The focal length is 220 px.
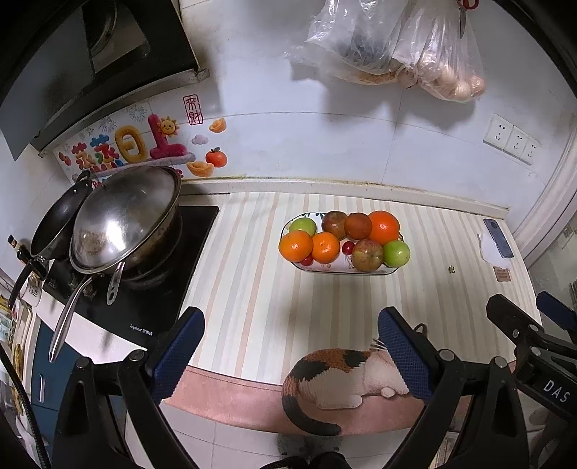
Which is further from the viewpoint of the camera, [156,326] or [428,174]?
[428,174]

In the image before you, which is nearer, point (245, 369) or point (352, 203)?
point (245, 369)

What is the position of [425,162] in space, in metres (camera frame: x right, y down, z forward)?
(0.353, -0.214, 0.467)

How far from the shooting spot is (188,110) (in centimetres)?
41.8

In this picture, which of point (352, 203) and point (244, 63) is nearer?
point (244, 63)

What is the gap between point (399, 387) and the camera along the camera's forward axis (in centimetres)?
29.7

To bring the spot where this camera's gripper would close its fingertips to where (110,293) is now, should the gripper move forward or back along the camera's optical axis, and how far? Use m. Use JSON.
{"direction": "forward", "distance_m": 0.095}

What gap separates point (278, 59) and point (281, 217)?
0.37 m

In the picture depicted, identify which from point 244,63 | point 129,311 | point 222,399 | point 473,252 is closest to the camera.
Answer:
point 222,399

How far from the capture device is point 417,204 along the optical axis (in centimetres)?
56.7

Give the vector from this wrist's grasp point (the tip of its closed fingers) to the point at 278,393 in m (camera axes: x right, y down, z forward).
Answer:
(-0.020, 0.215, 0.180)

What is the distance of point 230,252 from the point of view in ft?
1.61

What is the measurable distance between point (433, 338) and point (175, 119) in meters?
0.77

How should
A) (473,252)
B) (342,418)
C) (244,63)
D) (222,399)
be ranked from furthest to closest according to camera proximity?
1. (473,252)
2. (244,63)
3. (222,399)
4. (342,418)

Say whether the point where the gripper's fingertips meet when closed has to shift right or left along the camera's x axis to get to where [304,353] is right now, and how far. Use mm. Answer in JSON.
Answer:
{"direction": "right", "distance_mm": 26}

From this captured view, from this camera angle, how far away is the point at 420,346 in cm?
7.3

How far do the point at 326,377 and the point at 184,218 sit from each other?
52.0 centimetres

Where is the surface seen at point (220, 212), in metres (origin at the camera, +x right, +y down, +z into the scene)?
(-0.187, -0.086, 0.568)

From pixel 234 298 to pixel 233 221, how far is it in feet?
0.69

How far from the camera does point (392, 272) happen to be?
1.425 feet

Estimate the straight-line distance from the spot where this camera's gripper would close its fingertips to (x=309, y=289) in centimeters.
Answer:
30.6

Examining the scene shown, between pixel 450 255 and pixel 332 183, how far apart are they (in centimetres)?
36.9

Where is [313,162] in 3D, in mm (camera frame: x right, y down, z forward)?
(60, -207, 527)

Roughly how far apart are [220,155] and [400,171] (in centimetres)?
47.6

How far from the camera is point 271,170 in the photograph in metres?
0.56

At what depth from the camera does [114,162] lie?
537 mm

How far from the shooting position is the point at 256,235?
51.6cm
